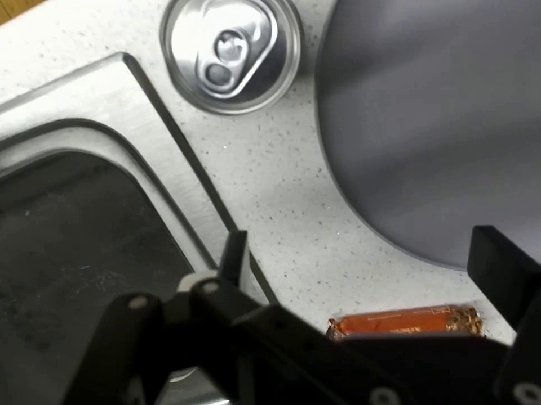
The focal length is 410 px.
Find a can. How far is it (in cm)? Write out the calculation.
Pixel: (231, 40)
Edges: (164, 57), (300, 57)
Apparent size = 300 - 164 = 136 px
Real size ≈ 7.6 cm
Depth = focal length × real size / apparent size = 410 × 7.6 / 136 = 22.9 cm
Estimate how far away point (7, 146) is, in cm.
28.3
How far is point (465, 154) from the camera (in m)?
0.276
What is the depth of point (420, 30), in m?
0.244
